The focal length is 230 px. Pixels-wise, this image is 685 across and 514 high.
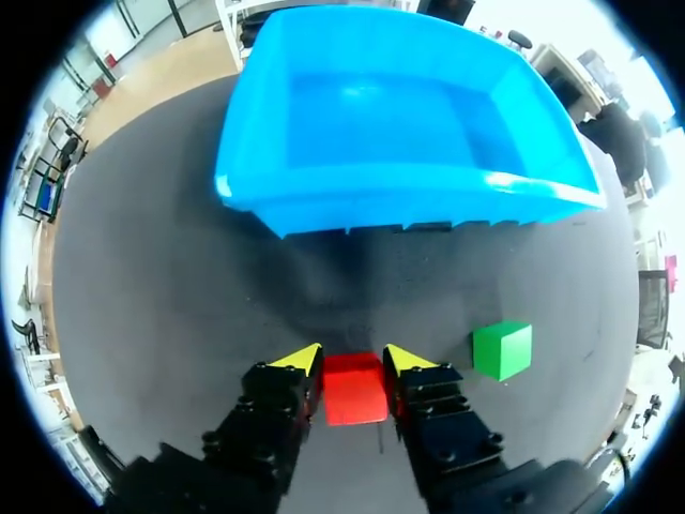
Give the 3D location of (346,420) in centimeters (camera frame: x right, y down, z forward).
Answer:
(-0.3, 7.7, 9.0)

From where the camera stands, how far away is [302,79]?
5.26 inches

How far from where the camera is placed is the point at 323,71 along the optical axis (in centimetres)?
13.6

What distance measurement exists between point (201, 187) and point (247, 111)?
96 mm

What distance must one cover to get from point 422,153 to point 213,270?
0.156 metres

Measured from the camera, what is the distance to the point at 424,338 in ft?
0.408

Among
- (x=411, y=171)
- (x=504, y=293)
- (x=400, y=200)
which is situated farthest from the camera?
(x=504, y=293)

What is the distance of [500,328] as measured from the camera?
0.386 feet

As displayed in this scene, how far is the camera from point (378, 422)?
11.4 centimetres

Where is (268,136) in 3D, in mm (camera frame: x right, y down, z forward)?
(-40, -59, 89)

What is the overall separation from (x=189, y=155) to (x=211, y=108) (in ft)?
0.178

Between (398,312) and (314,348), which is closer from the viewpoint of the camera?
(314,348)

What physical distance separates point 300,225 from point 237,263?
49 mm

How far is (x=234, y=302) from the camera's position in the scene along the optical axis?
4.70 inches

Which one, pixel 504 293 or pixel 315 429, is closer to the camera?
pixel 315 429

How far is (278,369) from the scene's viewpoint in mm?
80

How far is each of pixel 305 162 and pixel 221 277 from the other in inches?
3.46

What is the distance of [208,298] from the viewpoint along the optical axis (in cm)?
11.8

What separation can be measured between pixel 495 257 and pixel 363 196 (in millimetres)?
120

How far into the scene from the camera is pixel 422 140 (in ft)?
0.451

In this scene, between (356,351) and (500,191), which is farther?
(356,351)

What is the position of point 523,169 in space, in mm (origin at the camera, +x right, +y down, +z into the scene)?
(153, -83, 146)

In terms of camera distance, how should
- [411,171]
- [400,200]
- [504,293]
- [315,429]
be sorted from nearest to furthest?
[411,171] → [400,200] → [315,429] → [504,293]
